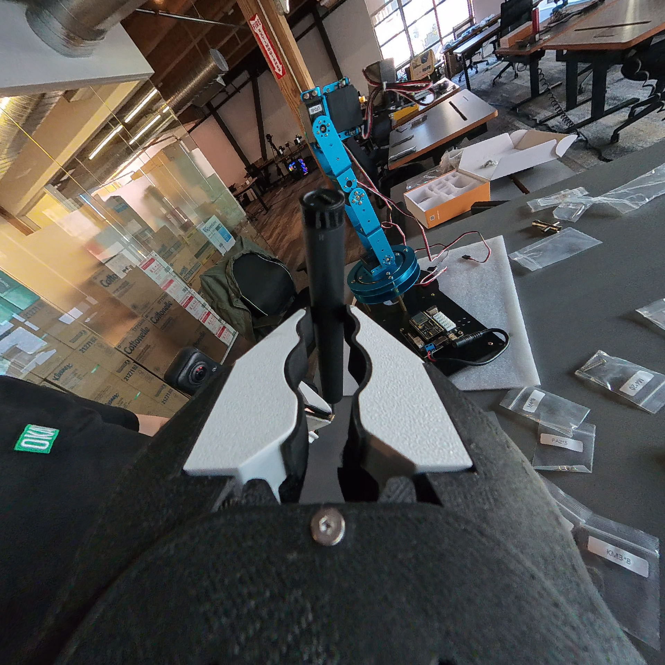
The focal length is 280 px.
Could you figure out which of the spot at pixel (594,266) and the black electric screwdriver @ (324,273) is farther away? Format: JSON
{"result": "spot at pixel (594,266)"}
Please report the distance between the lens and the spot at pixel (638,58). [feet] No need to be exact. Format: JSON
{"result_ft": 5}
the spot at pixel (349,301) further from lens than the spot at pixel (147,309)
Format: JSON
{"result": false}
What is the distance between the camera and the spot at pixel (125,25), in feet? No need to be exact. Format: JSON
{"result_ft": 13}
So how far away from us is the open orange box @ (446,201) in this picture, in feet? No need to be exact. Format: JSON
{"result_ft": 4}
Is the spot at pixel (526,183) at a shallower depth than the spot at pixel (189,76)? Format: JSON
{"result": true}
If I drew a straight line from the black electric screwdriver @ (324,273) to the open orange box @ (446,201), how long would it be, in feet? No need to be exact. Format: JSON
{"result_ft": 5}
